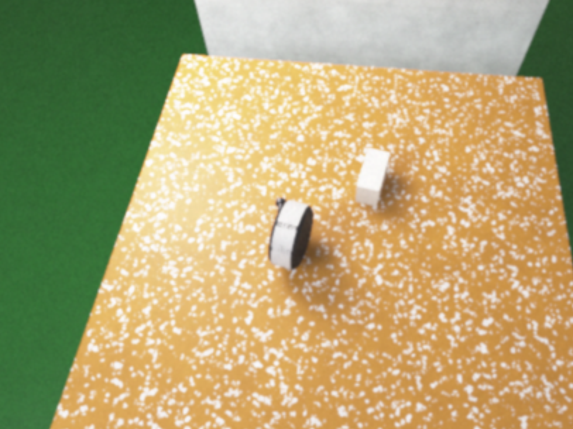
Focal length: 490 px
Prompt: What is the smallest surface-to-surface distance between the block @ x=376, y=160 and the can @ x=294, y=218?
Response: 7.5 centimeters

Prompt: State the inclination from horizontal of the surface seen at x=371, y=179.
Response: 1 degree

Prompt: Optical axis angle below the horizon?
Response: 58 degrees

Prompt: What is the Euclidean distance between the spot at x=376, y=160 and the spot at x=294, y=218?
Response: 17.1 centimeters

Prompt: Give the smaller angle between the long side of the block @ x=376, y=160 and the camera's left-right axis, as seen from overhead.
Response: 72 degrees

